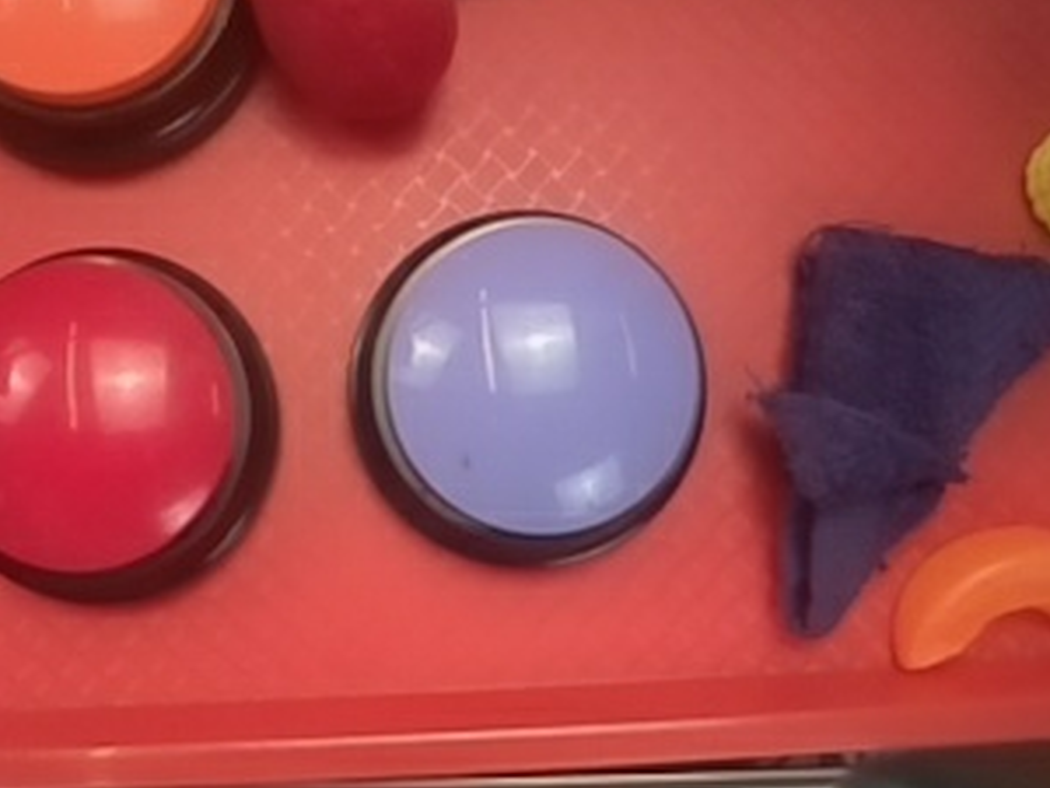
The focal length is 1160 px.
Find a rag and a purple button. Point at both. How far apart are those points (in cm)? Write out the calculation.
Rag: pixel (894, 390), depth ≈ 28.0 cm
Purple button: pixel (537, 372), depth ≈ 26.6 cm
Offset across the image ≈ 9.0 cm
Depth offset = 28.0 - 26.6 = 1.4 cm
Straight-line distance = sqrt(offset across the image^2 + depth offset^2) = sqrt(9.0^2 + 1.4^2) = 9.1 cm
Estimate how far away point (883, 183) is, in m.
0.298
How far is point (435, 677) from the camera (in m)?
0.290
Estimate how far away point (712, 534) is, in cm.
29.3
